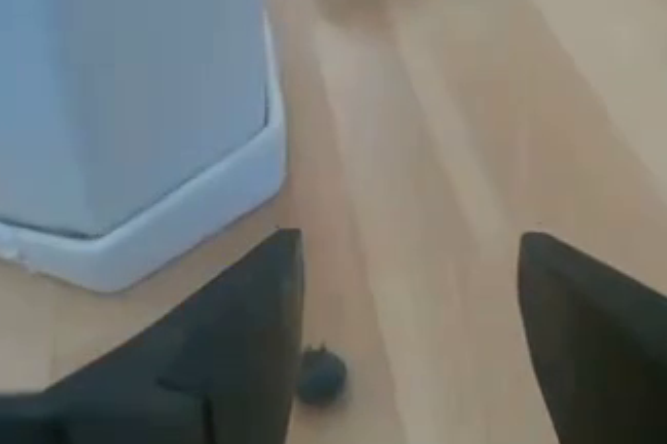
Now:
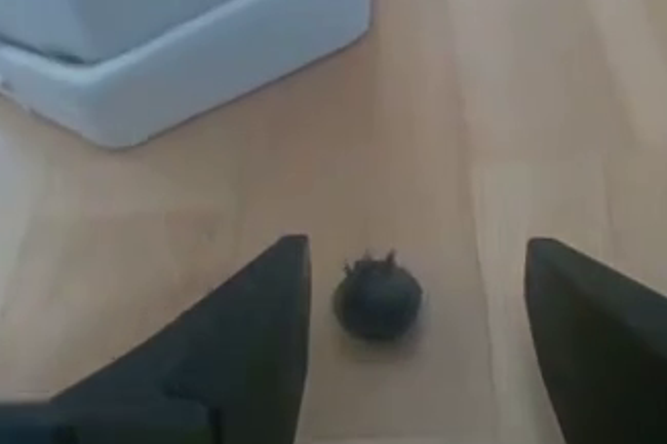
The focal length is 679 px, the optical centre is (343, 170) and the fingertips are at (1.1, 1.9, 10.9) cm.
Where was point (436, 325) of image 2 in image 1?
[359, 392]
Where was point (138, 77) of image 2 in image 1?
[129, 241]
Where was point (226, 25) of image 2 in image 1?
[189, 197]
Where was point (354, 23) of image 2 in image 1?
[275, 183]
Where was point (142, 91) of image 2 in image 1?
[131, 250]
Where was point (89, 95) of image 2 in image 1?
[92, 259]
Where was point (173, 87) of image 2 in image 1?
[153, 244]
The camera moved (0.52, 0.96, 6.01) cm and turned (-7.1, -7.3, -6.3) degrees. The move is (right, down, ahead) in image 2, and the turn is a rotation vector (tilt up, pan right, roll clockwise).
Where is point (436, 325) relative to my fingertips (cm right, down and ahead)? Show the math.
In image 1: (359, 392)
Lens distortion: small
Corrected for the turn = (359, 392) rotated by (7.1, 7.3, 6.3) degrees = (425, 309)
Shift in y = 309 - 325 = -16 px
Pixels from centre = 309 - 170 = 139 px
Depth = (focal length * move down - pixels from centre * move ahead) / shift = (679 * 0.96 - 139 * 6.01) / (-16) = (651.84 - 835.39) / (-16) = -183.55 / (-16) = 11.5 cm
Right of the camera = (x - centre x) * depth / focal length = (436 - 343) * 11.5 / 679 = 1.6 cm
Down from the camera = (y - centre y) * depth / focal length = (325 - 170) * 11.5 / 679 = 2.6 cm
From the fingertips = (right, down, depth) - fingertips = (1.6, 2.6, 11.5) - (1.1, 1.9, 10.9) = (0.5, 0.7, 0.6) cm
Between the fingers? yes
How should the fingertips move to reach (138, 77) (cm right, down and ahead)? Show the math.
In image 1: (129, 241)
Lens distortion: small
Corrected for the turn = (129, 241) rotated by (7.1, 7.3, 6.3) degrees = (220, 137)
Shift in x = 220 - 138 = 82 px
Pixels from centre = 220 - 343 = -123 px
Depth = (focal length * move right - pixels from centre * move ahead) / shift = (679 * 0.52 - (-123) * 6.01) / 82 = (353.08 - (-739.23)) / 82 = 1092.31 / 82 = 13.3 cm
Right of the camera = (x - centre x) * depth / focal length = (138 - 343) * 13.3 / 679 = -4.0 cm
Down from the camera = (y - centre y) * depth / focal length = (77 - 170) * 13.3 / 679 = -1.8 cm
From the fingertips = (right, down, depth) - fingertips = (-4.0, -1.8, 13.3) - (1.1, 1.9, 10.9) = (-5.1, -3.7, 2.4) cm
Between the fingers? no
